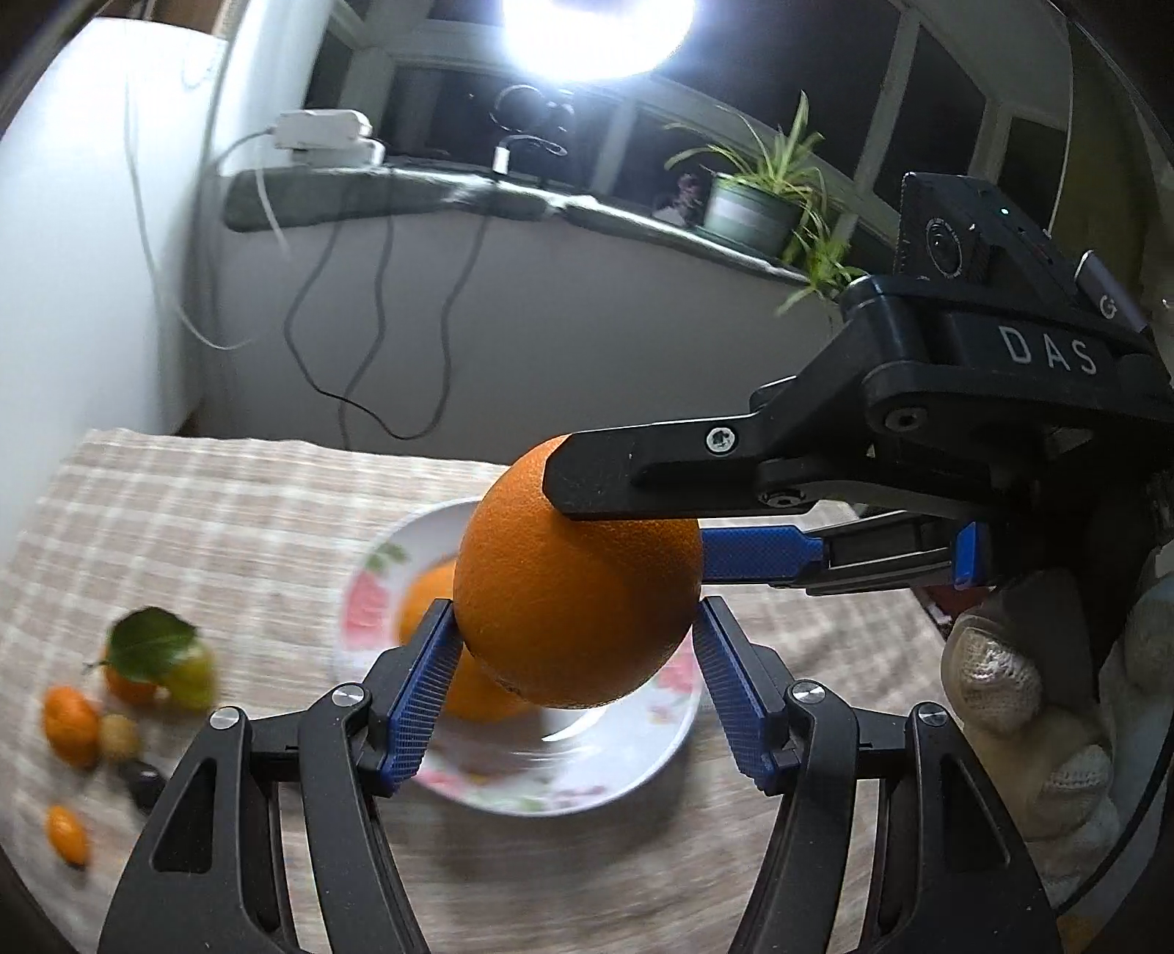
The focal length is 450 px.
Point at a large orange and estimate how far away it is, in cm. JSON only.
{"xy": [572, 610], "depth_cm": 9.3}
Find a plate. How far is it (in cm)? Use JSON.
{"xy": [544, 759], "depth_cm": 17.2}
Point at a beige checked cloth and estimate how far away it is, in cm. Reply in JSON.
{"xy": [246, 538], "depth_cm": 22.1}
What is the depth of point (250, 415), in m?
0.520
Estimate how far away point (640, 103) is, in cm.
89.2
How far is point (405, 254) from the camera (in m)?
0.444
